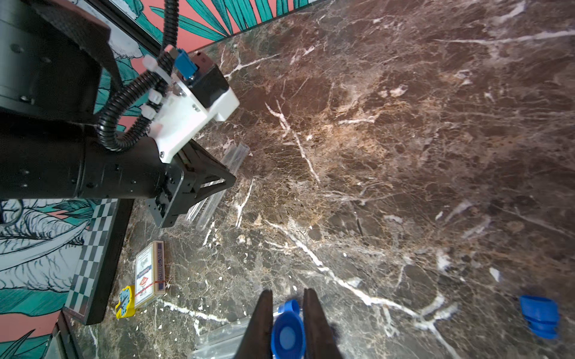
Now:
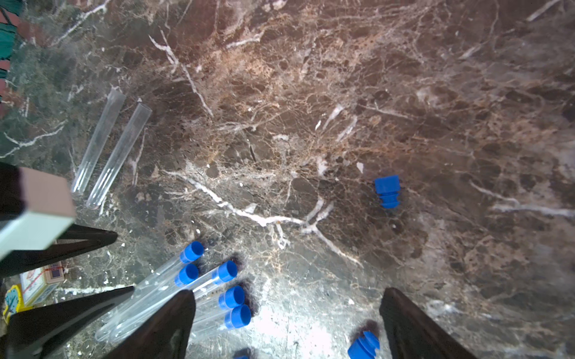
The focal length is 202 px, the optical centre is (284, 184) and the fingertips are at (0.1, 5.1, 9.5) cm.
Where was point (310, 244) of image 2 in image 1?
[424, 343]
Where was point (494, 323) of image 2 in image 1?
out of view
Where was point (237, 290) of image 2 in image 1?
out of view
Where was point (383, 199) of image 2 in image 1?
[533, 324]
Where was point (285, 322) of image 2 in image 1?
out of view
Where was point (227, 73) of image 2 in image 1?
[337, 146]
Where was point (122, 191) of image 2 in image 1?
[226, 229]
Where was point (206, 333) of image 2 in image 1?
out of view
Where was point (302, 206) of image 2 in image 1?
[416, 297]
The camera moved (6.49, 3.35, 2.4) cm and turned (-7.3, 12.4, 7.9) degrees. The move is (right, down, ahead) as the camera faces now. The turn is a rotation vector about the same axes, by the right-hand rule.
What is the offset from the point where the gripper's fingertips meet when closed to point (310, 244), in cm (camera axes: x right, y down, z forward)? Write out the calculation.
Match in image 1: (424, 343)
Lens distortion: small
Corrected for the turn = (424, 343) rotated by (7.3, -12.4, -7.9) degrees = (374, 276)
Parallax in x = 374 - 310 = 64 px
Pixels from centre = 374 - 284 = 90 px
Depth = (focal length * move right - pixels from centre * move ahead) / parallax = (202 * 6.49 - 90 * 2.4) / 64 = (1310.98 - 216) / 64 = 1094.98 / 64 = 17.1 cm
Right of the camera: about 2.2 cm
Down from the camera: about 4.8 cm
Offset = (right, down, depth) - fingertips = (2.2, 4.8, 17.1) - (0.1, 5.1, 9.5) = (2.1, -0.3, 7.6) cm
Between the fingers? no
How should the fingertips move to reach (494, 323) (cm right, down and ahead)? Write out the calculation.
Match in image 1: out of view, so can't triangulate
Depth by eye: about 12.3 cm
Right of the camera: about 12.9 cm
Down from the camera: about 7.9 cm
Offset = (right, down, depth) - fingertips = (12.9, 7.9, 12.3) - (0.1, 5.1, 9.5) = (12.8, 2.8, 2.8) cm
Between the fingers? no
